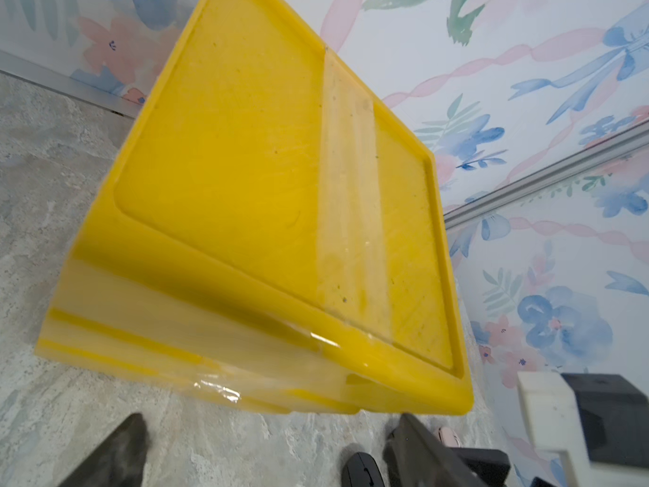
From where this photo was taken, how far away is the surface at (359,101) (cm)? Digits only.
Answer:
21.9
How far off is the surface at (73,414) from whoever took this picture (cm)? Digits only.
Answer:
21.3
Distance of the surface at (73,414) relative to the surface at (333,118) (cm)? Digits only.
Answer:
27.5
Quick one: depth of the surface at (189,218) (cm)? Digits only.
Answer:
10.2
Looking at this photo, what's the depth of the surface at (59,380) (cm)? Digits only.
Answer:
21.3
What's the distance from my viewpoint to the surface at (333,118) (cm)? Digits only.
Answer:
18.8
